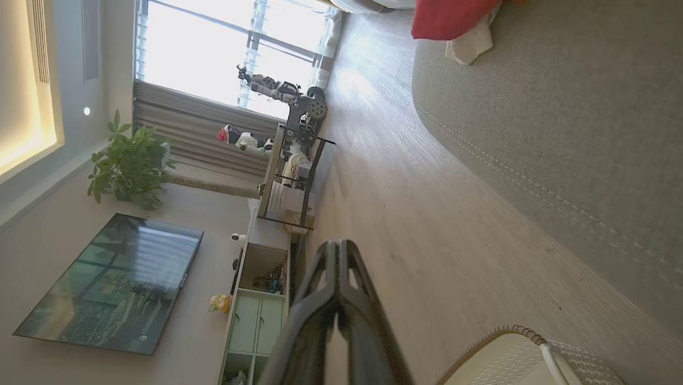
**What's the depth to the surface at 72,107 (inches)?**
Approximately 120.0 in

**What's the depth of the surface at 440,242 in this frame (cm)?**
Approximately 83.7 cm

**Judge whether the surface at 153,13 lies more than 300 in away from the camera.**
No

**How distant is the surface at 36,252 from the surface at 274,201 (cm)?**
Approximately 171.7 cm

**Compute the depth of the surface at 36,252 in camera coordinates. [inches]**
Approximately 82.8 in

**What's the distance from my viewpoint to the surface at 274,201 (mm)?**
Approximately 2478 mm

